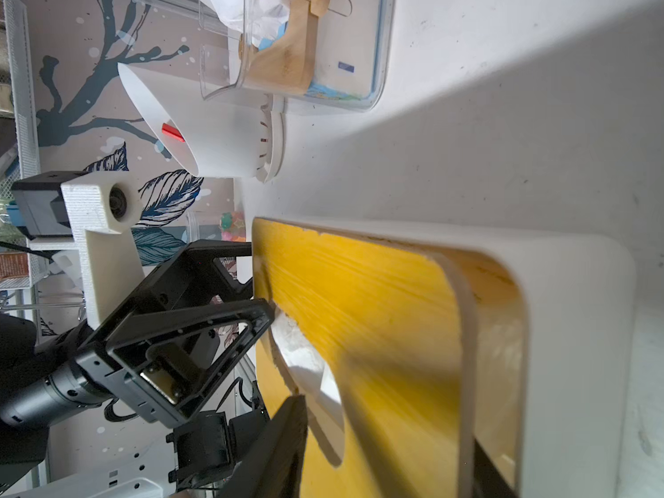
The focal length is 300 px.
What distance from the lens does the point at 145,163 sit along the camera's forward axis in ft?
2.305

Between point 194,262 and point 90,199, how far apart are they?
89 mm

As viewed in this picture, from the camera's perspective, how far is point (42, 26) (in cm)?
59.8

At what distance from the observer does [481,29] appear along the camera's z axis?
156mm

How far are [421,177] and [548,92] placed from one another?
3.41 inches

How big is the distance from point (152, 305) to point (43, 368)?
0.272 ft

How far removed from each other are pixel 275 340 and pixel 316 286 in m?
0.109

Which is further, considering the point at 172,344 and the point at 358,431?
the point at 172,344

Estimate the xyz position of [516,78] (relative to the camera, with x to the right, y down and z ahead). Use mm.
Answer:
(95, -82, 142)

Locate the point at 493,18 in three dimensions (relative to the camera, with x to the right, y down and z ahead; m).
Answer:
(0.087, -0.116, 0.149)

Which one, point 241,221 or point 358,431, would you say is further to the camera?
point 241,221

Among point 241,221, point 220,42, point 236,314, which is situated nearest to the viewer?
point 236,314

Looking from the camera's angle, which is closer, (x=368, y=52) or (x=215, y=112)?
(x=368, y=52)

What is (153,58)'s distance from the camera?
0.681 metres

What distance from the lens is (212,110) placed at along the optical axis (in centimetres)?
37.9

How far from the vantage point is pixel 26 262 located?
1.827ft

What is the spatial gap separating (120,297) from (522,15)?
0.933ft

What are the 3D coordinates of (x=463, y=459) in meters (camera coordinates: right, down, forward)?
(0.025, 0.037, 0.054)

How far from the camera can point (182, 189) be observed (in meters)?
0.741

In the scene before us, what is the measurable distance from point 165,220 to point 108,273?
1.917ft

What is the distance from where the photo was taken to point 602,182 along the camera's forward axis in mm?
114

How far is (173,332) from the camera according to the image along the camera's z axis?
7.20 inches

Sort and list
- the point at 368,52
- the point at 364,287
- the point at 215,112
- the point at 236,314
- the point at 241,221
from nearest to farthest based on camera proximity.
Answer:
the point at 364,287 < the point at 236,314 < the point at 368,52 < the point at 215,112 < the point at 241,221
